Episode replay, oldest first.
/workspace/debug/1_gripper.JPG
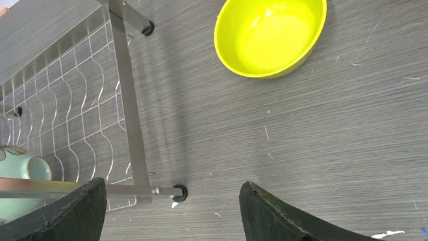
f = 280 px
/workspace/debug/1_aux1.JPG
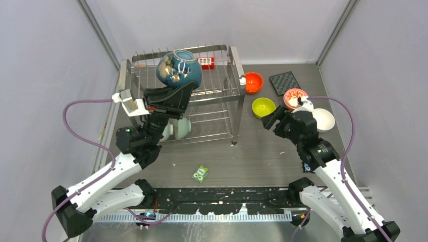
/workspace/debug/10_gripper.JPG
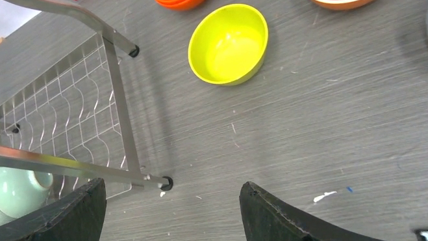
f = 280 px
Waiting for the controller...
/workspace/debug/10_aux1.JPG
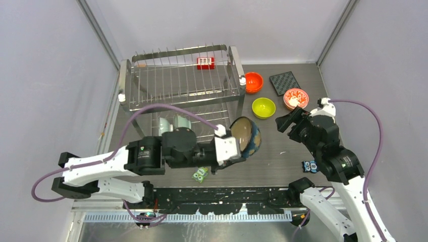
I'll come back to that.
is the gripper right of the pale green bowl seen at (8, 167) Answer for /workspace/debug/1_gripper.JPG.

yes

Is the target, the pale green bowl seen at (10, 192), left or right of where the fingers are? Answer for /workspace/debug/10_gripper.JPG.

left

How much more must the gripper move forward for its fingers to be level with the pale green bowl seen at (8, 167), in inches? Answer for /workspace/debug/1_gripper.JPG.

6.3

